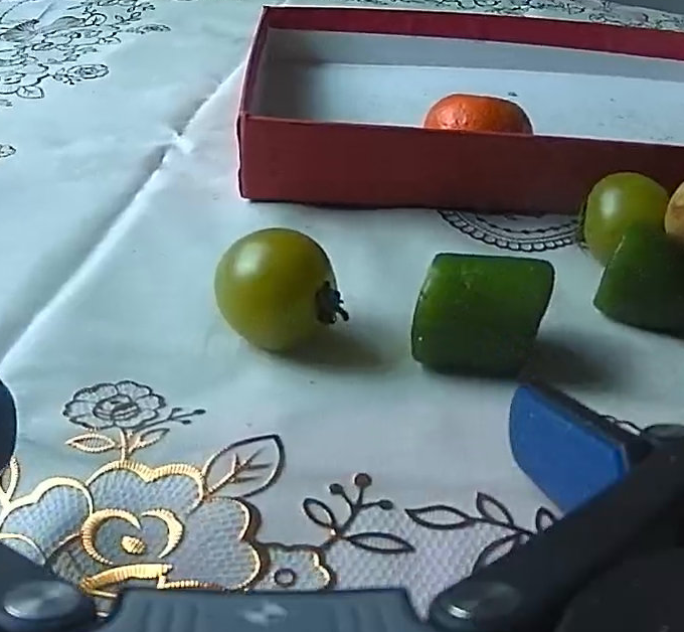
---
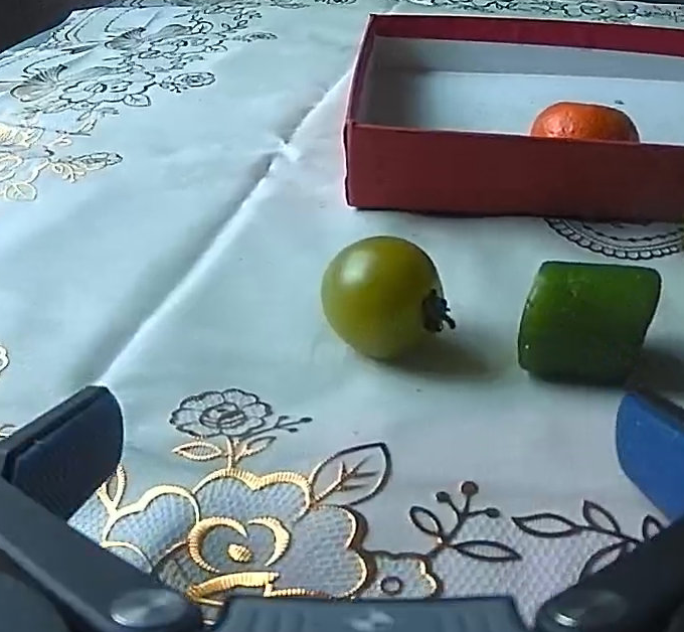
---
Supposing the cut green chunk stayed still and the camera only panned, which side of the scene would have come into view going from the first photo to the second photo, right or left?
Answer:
left
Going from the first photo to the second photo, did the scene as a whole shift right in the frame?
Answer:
yes
